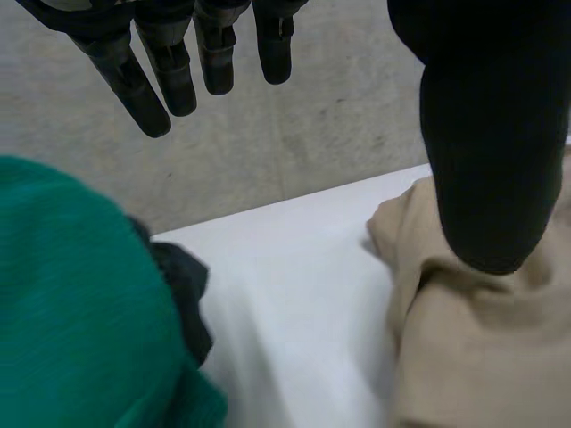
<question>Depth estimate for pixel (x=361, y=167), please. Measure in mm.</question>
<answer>729 millimeters</answer>
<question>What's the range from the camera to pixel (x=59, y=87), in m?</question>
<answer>0.539 meters</answer>
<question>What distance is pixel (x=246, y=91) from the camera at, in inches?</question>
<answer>24.2 inches</answer>
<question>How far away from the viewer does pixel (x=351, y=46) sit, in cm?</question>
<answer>63.7 centimeters</answer>
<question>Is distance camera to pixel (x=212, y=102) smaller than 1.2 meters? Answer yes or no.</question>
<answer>yes</answer>
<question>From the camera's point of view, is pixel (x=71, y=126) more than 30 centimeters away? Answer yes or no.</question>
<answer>yes</answer>
